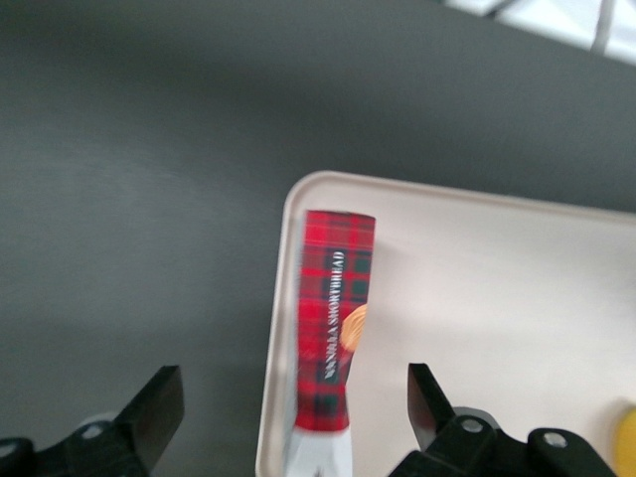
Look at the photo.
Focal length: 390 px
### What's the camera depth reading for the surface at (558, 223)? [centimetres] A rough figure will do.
34 centimetres

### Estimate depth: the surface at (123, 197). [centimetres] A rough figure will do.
29 centimetres

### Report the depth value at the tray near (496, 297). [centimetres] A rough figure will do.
33 centimetres

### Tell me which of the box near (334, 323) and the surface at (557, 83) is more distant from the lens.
the surface at (557, 83)

